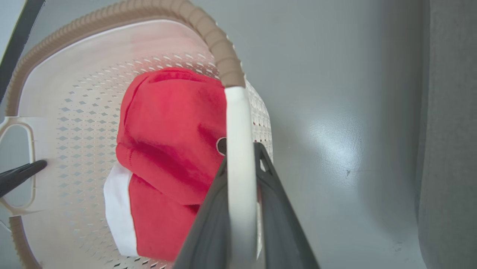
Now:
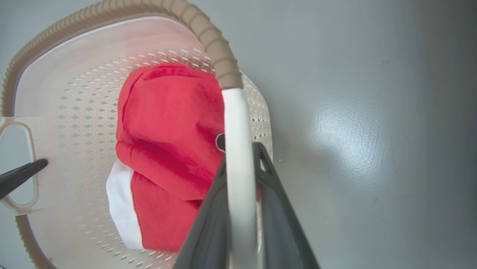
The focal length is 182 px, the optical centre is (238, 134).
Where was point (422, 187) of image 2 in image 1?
[379, 160]
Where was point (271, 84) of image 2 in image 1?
[290, 85]
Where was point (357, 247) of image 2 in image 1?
[334, 199]
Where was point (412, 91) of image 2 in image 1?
[379, 100]
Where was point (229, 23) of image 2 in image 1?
[267, 40]
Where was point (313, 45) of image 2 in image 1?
[322, 63]
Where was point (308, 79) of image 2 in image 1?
[315, 85]
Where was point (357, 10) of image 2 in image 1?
[352, 45]
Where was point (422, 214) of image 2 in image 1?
[378, 178]
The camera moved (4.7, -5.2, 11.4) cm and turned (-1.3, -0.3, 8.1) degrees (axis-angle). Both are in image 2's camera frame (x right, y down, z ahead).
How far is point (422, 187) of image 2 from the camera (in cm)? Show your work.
Match in image 1: (379, 160)
Lens distortion: too large to triangulate
Estimated depth ~ 18.6 cm
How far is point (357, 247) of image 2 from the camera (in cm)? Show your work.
Match in image 1: (334, 199)
Lens distortion: small
Without the rotation = (334, 199) rotated by (1.3, 0.3, -8.1) degrees = (342, 180)
Disparity in y = 180 - 247 = -67 px
Pixels from centre = 180 - 134 = 46 px
Depth = (focal length * move down - pixels from centre * move ahead) / disparity = (182 * (-5.2) - 46 * 11.4) / (-67) = (-946.4 - 524.4) / (-67) = -1470.8 / (-67) = 22.0 cm
